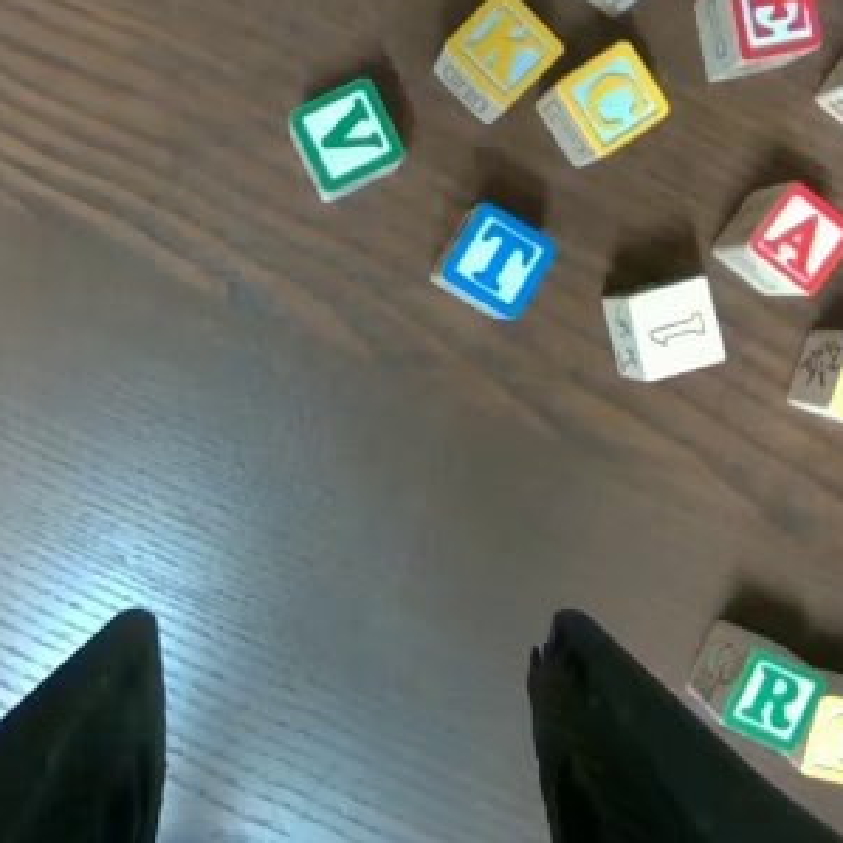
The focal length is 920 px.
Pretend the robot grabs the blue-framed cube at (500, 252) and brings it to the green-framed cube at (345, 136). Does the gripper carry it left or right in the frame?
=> Left.
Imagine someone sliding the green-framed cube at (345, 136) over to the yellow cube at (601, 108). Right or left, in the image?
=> Right.
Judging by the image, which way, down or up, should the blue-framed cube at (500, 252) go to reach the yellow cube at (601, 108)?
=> Up.
